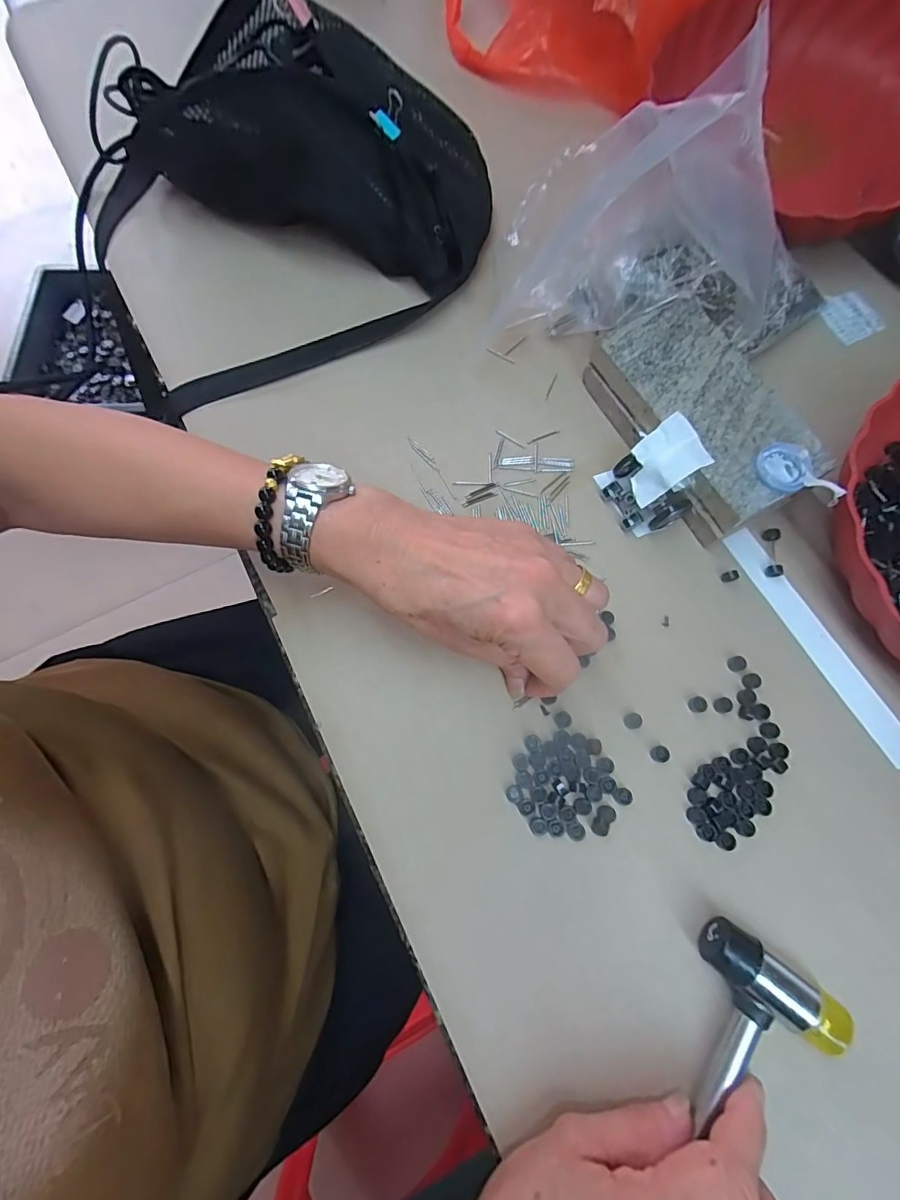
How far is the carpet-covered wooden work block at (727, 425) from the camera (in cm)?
32.1
